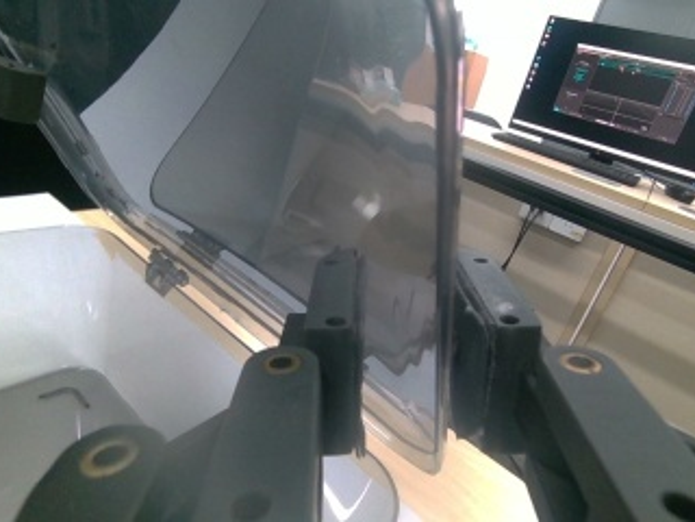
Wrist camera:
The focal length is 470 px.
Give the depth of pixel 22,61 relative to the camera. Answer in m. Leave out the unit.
0.199
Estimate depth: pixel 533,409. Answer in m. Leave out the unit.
0.070
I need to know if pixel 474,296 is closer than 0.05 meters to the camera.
Nope
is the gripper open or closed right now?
partly open, around a clear panel
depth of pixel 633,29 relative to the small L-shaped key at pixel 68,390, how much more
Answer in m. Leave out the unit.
1.041
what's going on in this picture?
a dark gripper has its two jaws on either side of the edge of a clear, smoky plastic lid attached to a white bin, with a desk and a computer monitor in the background.
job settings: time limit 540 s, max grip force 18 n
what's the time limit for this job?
540 s
